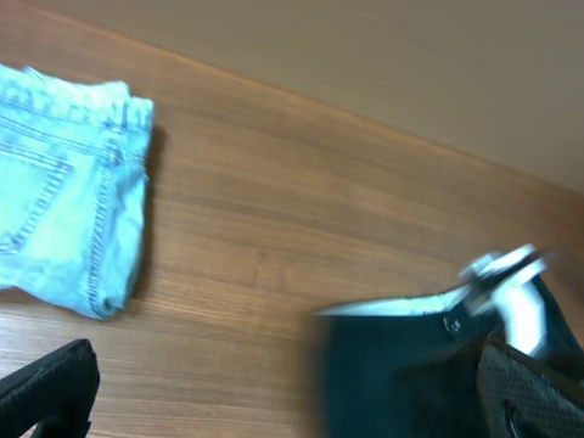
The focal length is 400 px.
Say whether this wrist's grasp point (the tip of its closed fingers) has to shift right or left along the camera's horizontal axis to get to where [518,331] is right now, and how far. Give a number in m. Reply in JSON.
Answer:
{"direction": "right", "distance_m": 0.159}

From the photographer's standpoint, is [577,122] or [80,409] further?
[577,122]

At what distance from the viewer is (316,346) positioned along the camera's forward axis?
1.555ft

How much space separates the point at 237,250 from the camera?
19.37 inches

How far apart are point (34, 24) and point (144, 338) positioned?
451mm

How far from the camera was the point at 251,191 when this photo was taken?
534 mm

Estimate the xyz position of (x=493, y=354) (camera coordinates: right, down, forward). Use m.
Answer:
(0.046, 0.031, 0.089)

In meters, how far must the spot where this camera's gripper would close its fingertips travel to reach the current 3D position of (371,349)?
0.43

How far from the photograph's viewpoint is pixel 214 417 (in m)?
0.41

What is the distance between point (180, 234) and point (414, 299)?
326 millimetres

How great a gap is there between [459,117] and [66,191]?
22.87 inches

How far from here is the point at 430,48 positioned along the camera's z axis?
1.762 feet

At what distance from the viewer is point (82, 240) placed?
1.266 ft

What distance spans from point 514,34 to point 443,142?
0.747 feet

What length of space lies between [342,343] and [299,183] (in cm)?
22.6

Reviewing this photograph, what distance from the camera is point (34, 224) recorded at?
0.39 m

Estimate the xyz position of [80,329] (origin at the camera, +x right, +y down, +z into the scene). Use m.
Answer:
(-0.214, 0.112, 0.398)

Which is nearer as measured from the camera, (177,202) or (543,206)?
(177,202)

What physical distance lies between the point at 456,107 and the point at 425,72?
97 mm

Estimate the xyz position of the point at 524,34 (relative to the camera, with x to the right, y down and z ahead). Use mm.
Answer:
(299, -237, 502)

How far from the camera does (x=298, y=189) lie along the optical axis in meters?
0.56

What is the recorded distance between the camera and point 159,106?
1.782 feet

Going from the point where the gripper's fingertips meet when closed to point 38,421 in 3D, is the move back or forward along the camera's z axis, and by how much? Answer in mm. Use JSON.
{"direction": "back", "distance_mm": 21}

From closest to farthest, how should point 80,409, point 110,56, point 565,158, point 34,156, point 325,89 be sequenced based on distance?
point 80,409
point 34,156
point 110,56
point 325,89
point 565,158

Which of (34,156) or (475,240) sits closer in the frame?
(34,156)

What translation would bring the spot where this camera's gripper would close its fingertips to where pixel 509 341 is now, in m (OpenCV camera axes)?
(0.153, 0.052, 0.180)

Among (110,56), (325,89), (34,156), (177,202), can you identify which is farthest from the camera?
(325,89)
